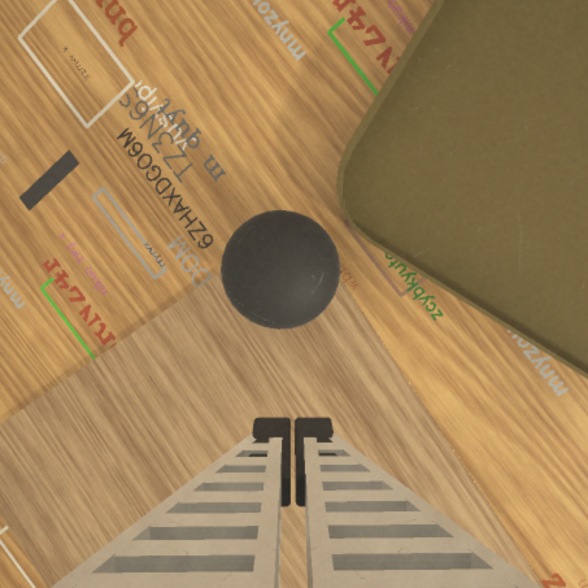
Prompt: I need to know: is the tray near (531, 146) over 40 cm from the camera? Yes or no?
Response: No.

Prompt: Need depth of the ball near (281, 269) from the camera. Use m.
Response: 0.191 m.

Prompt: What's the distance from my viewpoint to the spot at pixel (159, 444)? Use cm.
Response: 27.3 cm.

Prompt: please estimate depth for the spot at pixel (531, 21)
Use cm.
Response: 21.4 cm.

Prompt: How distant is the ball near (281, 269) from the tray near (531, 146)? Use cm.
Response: 13.8 cm.

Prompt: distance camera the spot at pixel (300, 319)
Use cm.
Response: 20.6 cm.

